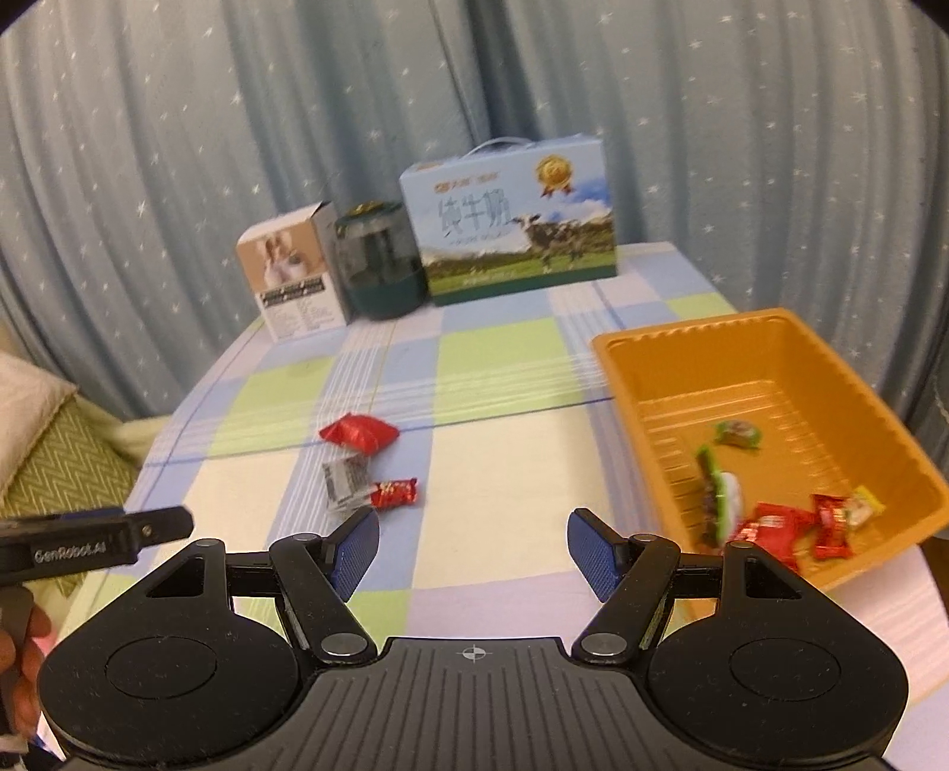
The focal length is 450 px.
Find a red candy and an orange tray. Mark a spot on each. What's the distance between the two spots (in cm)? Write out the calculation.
Red candy: pixel (363, 435), depth ≈ 40.2 cm
Orange tray: pixel (759, 368), depth ≈ 37.1 cm
Difference across the image ≈ 38.6 cm
Depth difference = 40.2 − 37.1 = 3.1 cm
Total distance = √(difference across the image² + depth difference²) = √(38.6² + 3.1²) = 38.7 cm
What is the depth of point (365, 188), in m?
0.782
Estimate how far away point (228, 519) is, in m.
0.386
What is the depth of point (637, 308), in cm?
52.5
